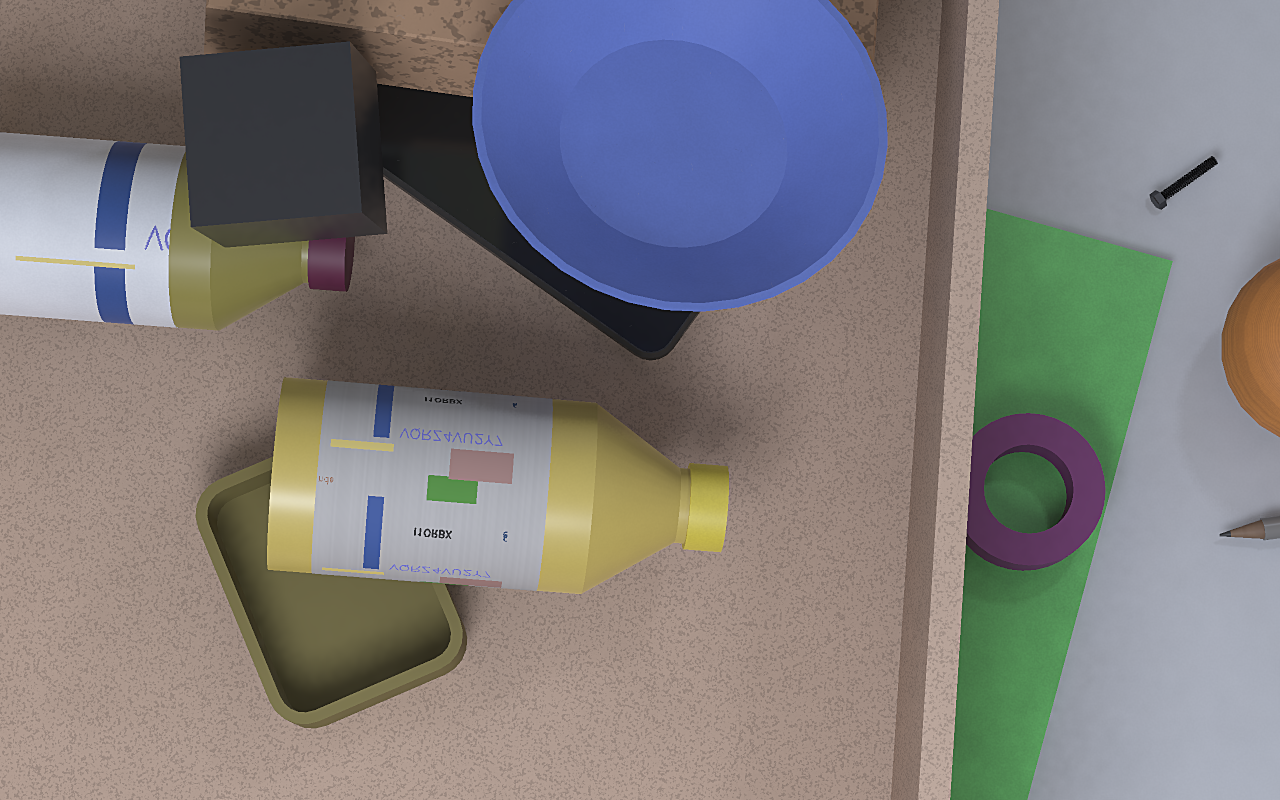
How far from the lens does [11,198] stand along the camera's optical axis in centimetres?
109.4

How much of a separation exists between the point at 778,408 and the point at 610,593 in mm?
91

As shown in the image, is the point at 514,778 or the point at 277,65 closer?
the point at 277,65

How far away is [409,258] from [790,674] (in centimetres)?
20.6

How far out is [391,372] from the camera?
1.149 meters

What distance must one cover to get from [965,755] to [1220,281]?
0.199 metres

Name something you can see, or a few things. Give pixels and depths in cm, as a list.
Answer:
- bottle (133, 241): 109.2 cm

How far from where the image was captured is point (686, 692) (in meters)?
1.131

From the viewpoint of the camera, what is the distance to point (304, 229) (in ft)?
3.492

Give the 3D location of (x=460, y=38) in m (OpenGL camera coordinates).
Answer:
(-0.061, 0.123, -1.076)

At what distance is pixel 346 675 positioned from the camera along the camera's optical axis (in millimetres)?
1129

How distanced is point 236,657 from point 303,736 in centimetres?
3.7

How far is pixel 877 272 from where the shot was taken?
1155mm

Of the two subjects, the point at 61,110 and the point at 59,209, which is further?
the point at 61,110

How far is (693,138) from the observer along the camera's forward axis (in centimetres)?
107.0

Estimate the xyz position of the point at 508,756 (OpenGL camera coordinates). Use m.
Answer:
(-0.047, -0.128, -1.128)

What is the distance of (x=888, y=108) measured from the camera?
1.164m
